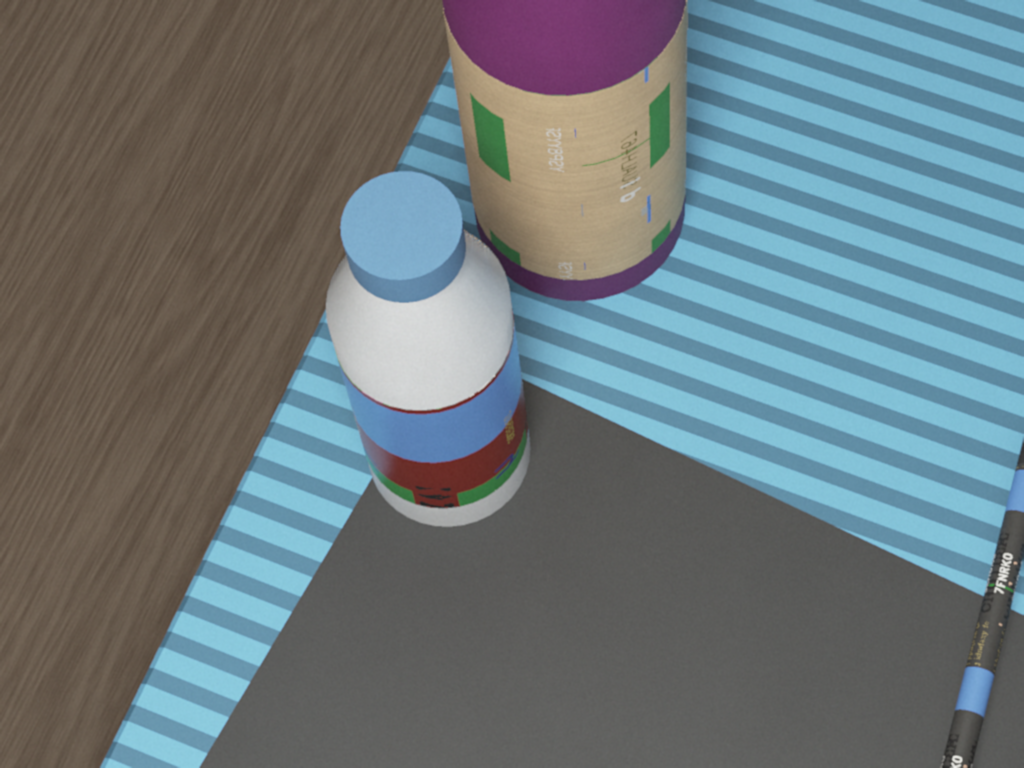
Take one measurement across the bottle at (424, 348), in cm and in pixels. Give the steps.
Physical size ≈ 4.8 cm
Endpoints: (341, 372), (514, 324)
Size in the image = √((514 − 341)² + (372 − 324)²) = 180 px
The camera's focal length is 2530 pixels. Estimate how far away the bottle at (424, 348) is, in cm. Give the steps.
Distance from the camera = focal length × physical size / size in the image = 2530 × 4.8 / 180 = 67.5 cm
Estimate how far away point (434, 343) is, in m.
0.643
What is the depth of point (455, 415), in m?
0.673
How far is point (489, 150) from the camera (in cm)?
70.6
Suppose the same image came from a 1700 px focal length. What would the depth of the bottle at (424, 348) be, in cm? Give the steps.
Distance from the camera = focal length × physical size / size in the image = 1700 × 4.8 / 180 = 45.3 cm
